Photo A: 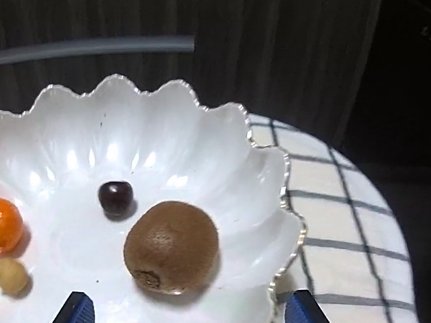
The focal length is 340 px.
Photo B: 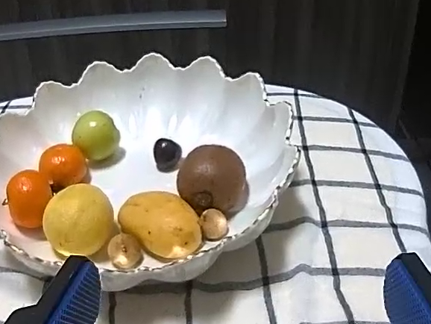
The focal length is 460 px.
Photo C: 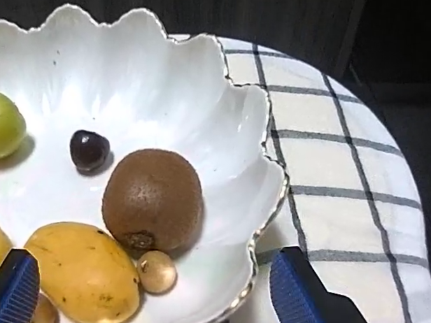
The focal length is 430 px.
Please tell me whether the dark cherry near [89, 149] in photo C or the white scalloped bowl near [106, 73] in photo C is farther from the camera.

The white scalloped bowl is further away.

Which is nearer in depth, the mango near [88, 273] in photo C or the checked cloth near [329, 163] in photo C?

The mango is closest.

